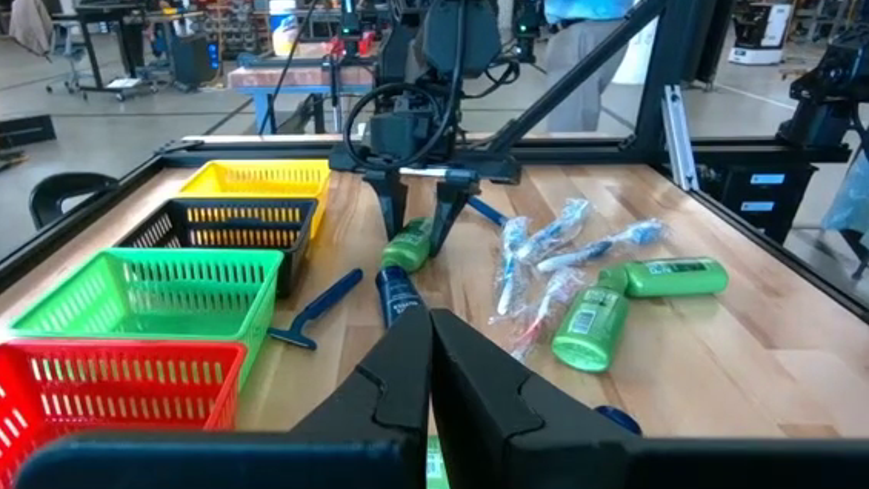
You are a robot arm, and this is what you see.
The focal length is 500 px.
The approach-axis offset between the TCP and the green bottle at <406, 249> is 336 millimeters.
